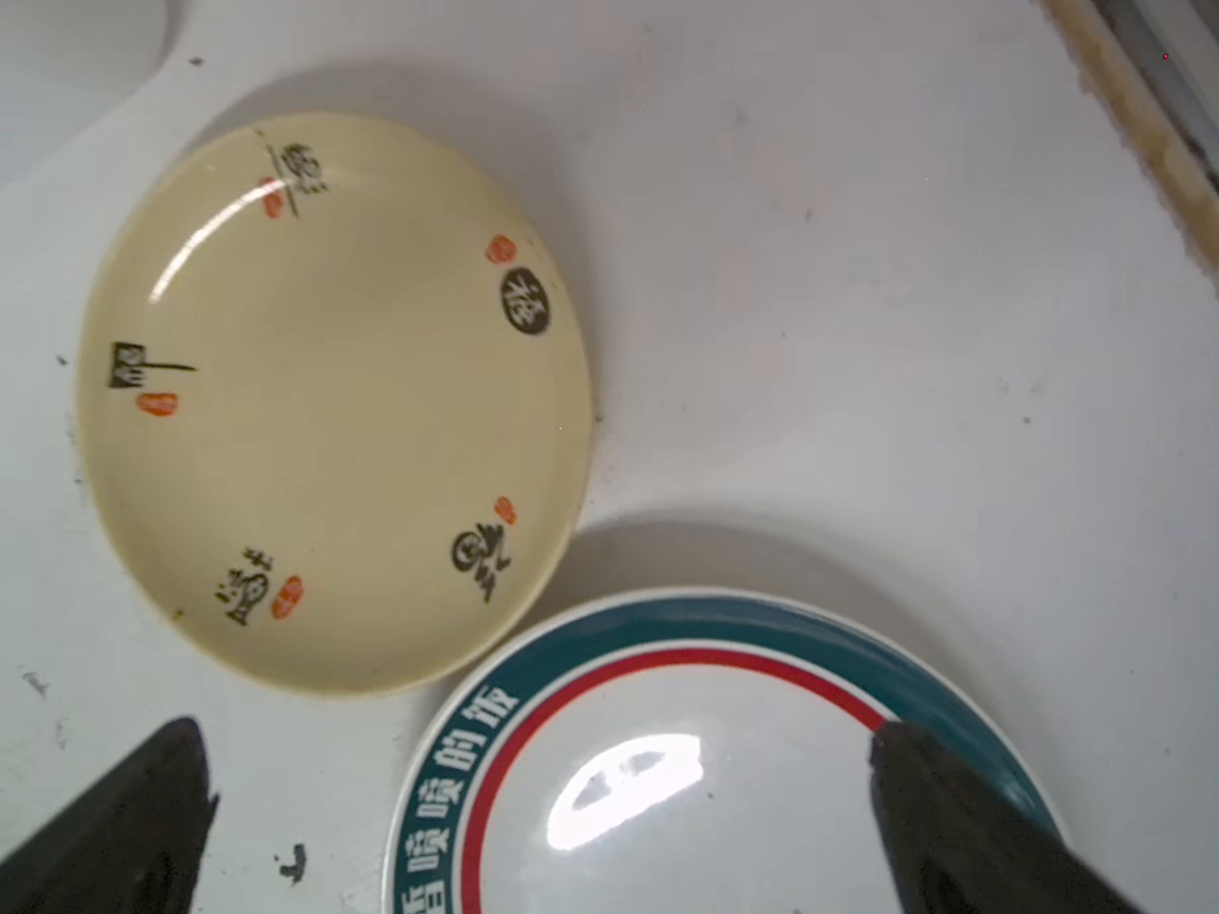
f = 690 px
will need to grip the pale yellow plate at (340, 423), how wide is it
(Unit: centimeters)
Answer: About 15.1 centimeters.
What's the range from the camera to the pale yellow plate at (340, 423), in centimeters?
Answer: About 20.7 centimeters.
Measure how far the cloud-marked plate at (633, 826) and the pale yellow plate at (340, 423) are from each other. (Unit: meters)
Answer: About 0.140 meters.
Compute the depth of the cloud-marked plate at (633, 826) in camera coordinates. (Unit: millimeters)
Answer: About 199 millimeters.
